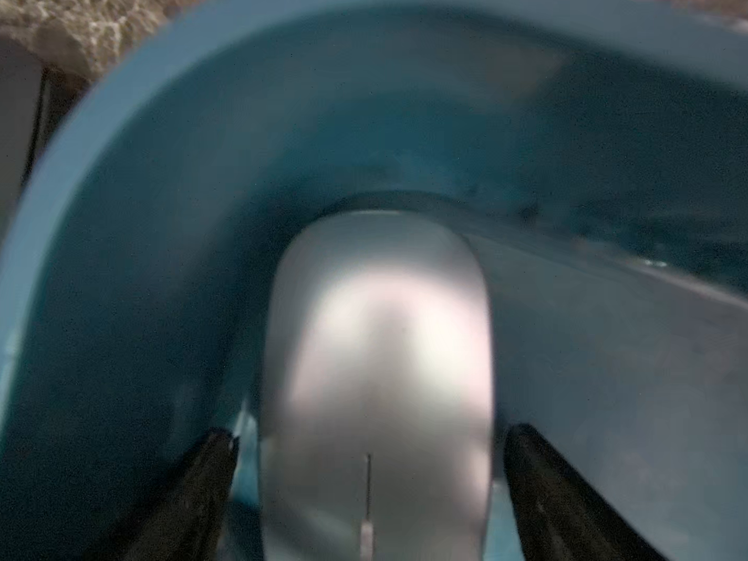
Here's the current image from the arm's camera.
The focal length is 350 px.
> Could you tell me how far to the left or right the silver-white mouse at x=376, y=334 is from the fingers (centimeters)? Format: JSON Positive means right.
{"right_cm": 0.2}
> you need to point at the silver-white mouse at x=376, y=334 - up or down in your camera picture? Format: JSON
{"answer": "up"}
